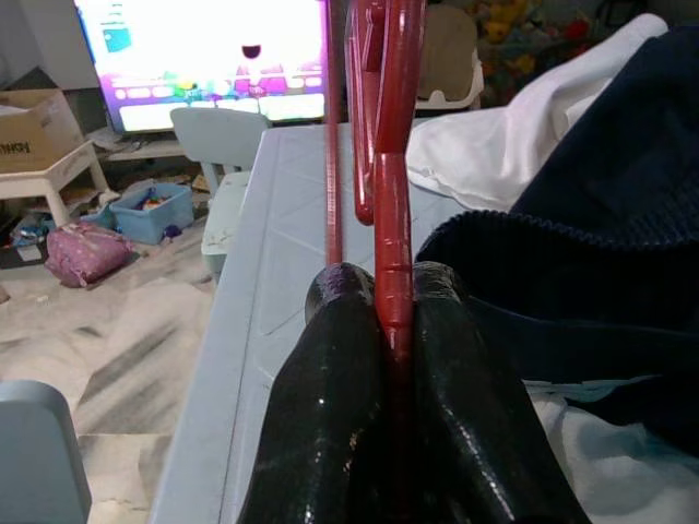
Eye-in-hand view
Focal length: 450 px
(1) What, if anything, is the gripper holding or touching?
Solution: The black fingers are up against a glossy red bar that runs between them.
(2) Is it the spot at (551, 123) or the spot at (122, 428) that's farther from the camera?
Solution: spot at (122, 428)
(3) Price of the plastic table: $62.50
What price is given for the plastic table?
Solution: $62.50
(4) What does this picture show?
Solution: A gripper with black fingertips and red bars reaches over a light grey plastic table with dark and white cloth on it, in a cluttered room with a lit TV screen, small chairs and a blue bin.
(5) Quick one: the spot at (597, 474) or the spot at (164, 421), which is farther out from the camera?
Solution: spot at (164, 421)
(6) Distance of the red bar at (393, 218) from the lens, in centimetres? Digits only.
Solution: 7.9
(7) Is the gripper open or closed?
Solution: Closed or nearly closed
